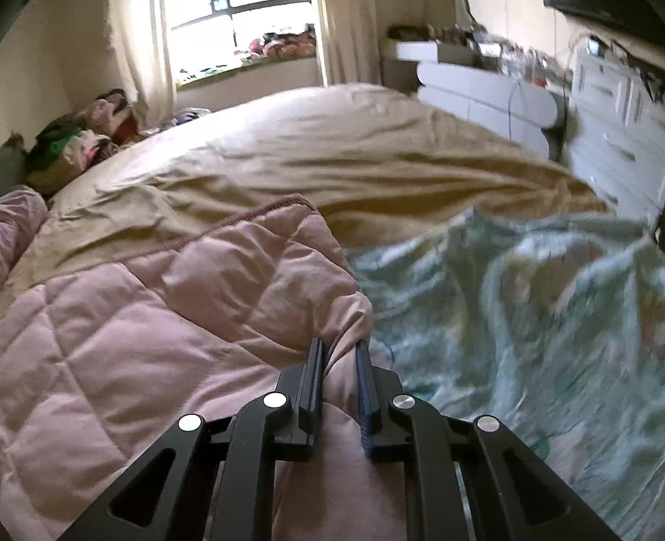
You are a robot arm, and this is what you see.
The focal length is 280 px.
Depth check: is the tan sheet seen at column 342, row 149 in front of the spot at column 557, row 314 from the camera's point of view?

No

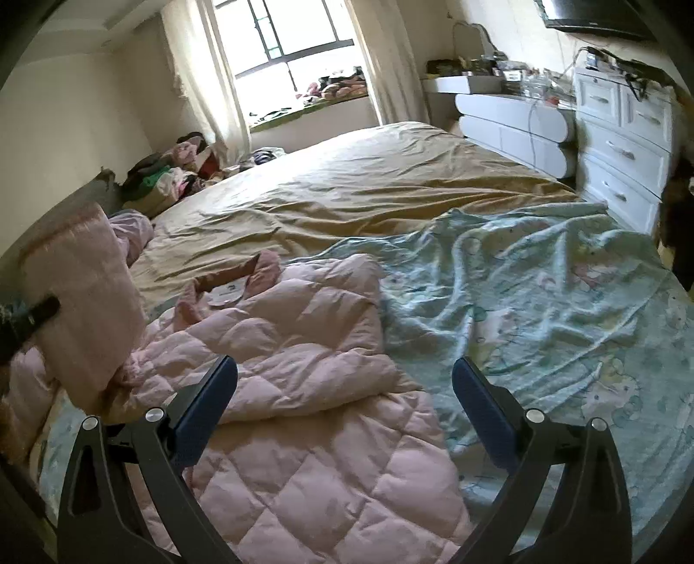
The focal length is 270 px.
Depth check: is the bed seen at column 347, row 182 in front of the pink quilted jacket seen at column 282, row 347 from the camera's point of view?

No

